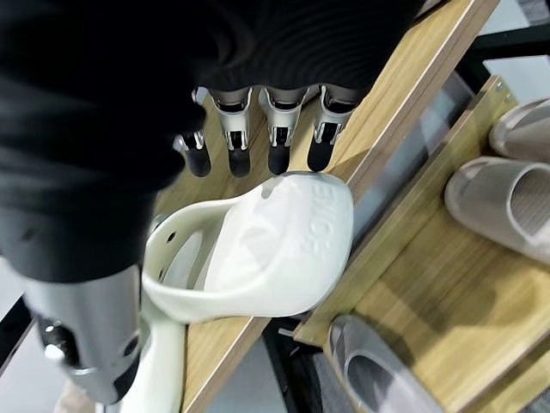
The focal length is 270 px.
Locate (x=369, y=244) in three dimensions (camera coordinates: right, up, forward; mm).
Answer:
(197, -46, 496)

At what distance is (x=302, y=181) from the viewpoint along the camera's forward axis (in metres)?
0.132

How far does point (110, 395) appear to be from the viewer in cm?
8.1

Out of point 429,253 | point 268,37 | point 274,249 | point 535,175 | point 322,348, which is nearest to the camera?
point 268,37

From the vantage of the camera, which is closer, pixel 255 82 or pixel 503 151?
pixel 255 82

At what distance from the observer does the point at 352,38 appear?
0.218ft

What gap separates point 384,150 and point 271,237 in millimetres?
99

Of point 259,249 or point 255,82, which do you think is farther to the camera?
point 259,249

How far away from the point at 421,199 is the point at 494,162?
0.109 meters

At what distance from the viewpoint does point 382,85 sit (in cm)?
18.8

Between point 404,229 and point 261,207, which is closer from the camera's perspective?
point 261,207

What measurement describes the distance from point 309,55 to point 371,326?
544 millimetres

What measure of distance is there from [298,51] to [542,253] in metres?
0.418

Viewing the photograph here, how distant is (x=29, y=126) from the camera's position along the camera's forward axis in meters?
0.044

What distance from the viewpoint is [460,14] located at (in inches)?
5.77

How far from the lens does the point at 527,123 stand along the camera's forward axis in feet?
1.169

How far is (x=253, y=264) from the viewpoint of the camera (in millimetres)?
135

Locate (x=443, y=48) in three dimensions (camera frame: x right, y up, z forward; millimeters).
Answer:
(100, 94, 150)

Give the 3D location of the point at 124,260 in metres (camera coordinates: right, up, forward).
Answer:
(-0.032, -0.009, 0.063)

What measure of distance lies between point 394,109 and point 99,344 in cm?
18.3

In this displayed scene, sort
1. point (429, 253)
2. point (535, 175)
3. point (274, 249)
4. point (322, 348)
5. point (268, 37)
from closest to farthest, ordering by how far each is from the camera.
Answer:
point (268, 37)
point (274, 249)
point (535, 175)
point (429, 253)
point (322, 348)

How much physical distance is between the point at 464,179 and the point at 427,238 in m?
0.118

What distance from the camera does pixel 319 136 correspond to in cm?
13.1
